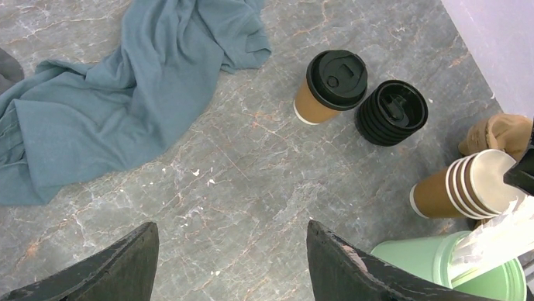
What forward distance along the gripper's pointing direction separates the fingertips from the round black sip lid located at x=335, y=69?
The round black sip lid located at x=335, y=69: 32.7 centimetres.

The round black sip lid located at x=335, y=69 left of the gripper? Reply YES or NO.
NO.

